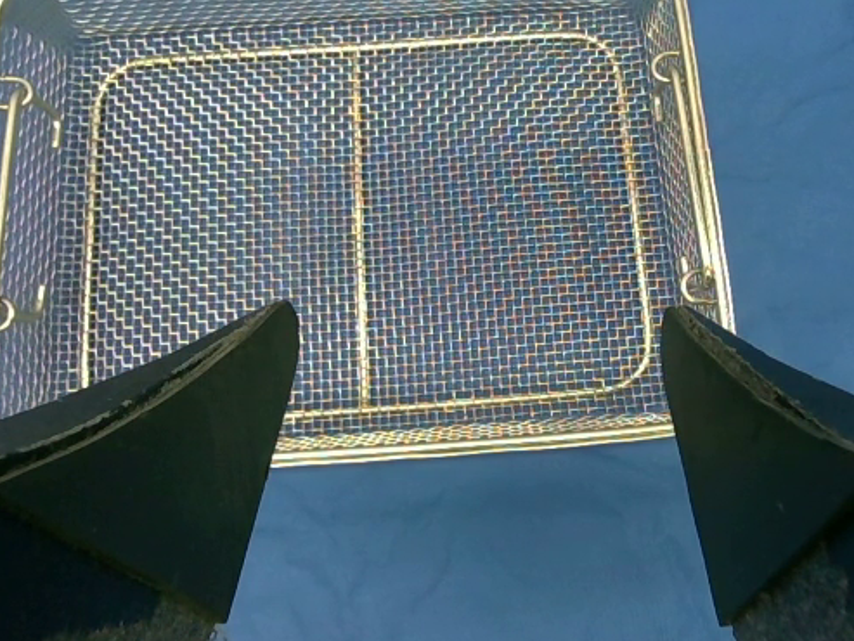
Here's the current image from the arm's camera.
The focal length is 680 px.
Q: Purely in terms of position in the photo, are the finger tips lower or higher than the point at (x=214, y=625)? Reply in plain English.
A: The finger tips are higher in the photo.
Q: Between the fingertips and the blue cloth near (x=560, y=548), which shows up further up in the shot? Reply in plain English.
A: In the shot, the fingertips appear further up.
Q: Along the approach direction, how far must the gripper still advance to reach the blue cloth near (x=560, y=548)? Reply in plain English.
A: Only counting the approach direction, the blue cloth near (x=560, y=548) is forward of the fingertip plane by 0.7 in.
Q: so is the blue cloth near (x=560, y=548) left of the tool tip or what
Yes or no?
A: No
